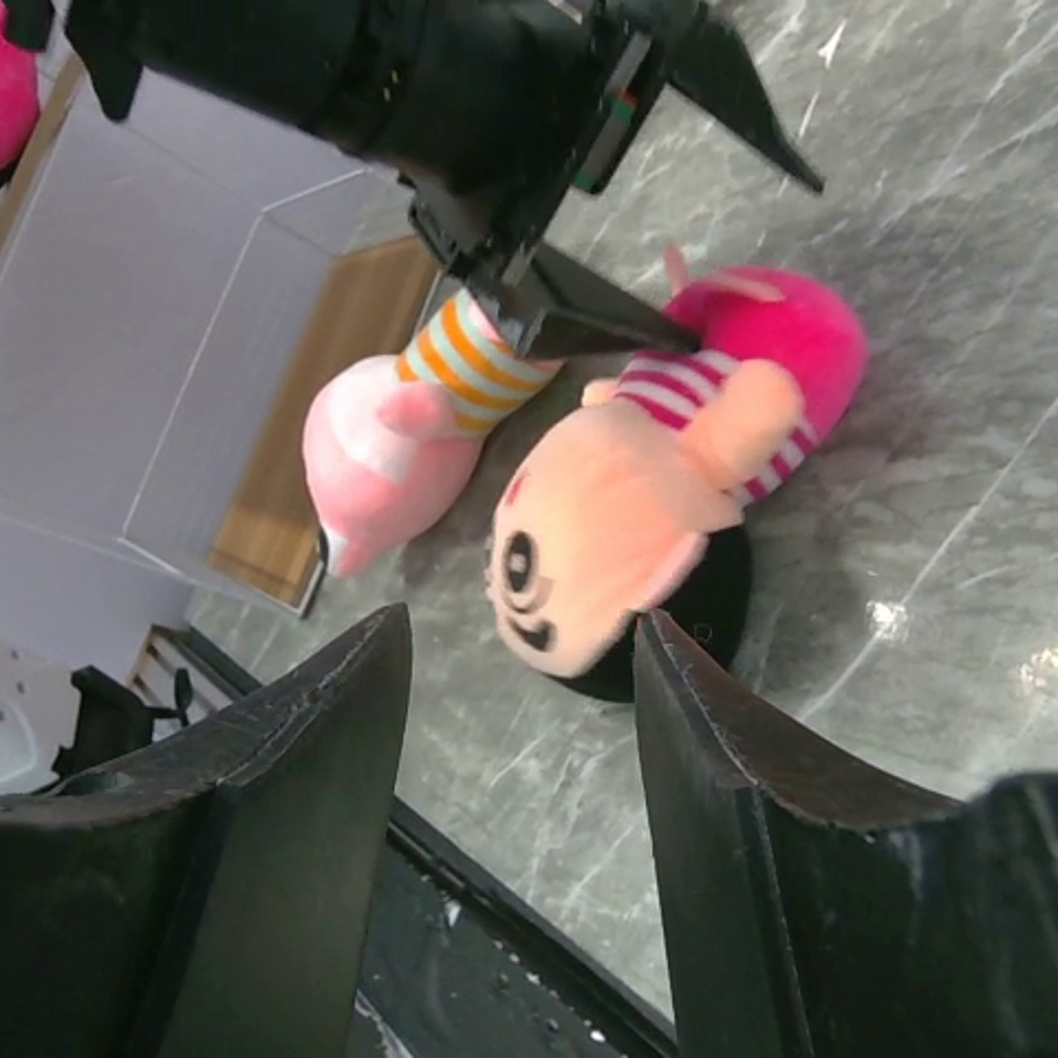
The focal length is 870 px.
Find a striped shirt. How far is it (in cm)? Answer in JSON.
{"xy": [455, 353], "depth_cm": 42.6}
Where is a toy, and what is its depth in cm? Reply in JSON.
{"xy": [402, 424], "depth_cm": 42.2}
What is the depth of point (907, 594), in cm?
28.6
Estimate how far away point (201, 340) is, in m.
0.719
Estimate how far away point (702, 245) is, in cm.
42.6
